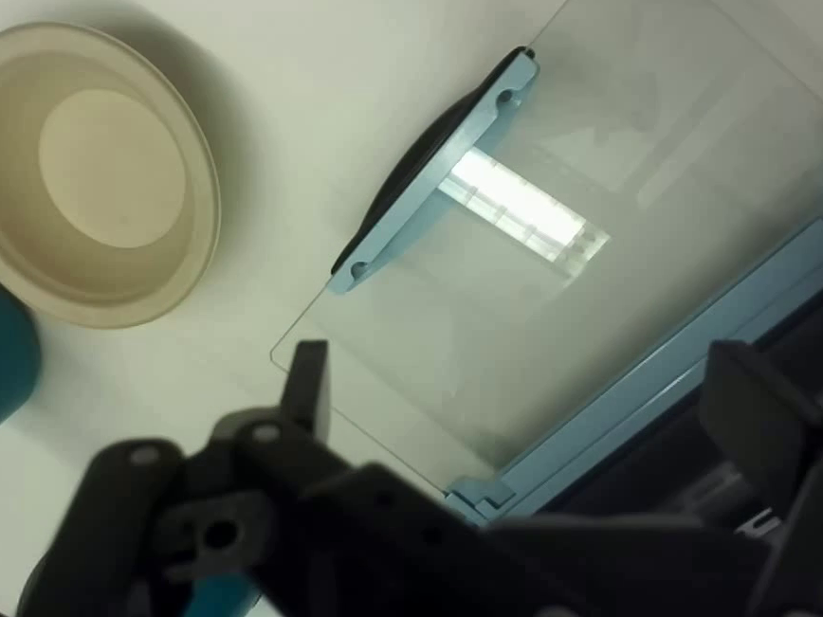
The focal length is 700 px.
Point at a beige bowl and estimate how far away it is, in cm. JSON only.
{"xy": [112, 168], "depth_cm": 38.7}
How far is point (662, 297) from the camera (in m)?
0.346
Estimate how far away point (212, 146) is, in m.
0.369
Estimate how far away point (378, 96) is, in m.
0.340
